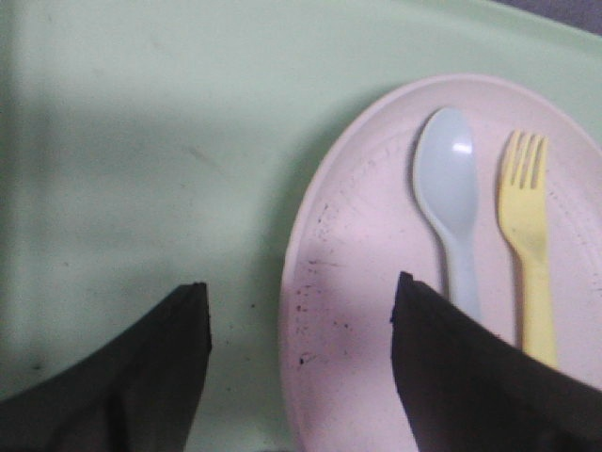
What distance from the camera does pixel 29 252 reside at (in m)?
0.13

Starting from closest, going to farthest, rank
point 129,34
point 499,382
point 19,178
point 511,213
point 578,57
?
point 499,382 < point 19,178 < point 129,34 < point 511,213 < point 578,57

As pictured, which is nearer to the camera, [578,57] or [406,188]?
[406,188]

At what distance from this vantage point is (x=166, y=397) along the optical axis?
88 mm

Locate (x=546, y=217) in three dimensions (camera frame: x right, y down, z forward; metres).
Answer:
(0.118, 0.006, 0.224)

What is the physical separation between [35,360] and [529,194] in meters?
0.21

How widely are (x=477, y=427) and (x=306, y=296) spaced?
0.305 ft

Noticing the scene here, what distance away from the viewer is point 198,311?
0.11 m

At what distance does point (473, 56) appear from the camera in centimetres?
22.5

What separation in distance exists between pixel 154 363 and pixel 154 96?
0.340ft

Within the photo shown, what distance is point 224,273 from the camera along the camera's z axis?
0.16 meters

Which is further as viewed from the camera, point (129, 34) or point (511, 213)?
point (511, 213)

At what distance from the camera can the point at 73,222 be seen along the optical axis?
0.461 ft

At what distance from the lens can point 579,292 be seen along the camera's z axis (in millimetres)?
225

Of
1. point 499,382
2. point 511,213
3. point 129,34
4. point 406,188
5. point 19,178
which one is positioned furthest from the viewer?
point 511,213

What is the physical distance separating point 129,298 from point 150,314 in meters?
0.05

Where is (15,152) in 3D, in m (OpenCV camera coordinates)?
(-0.084, -0.015, 0.136)

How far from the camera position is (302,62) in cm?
18.7

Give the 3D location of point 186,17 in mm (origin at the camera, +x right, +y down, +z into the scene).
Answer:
(-42, -69, 170)

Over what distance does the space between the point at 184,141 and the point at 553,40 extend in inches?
8.32

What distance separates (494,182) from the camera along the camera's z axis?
8.49 inches

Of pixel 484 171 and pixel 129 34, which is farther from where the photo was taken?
pixel 484 171

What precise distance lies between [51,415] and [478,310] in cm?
17.0
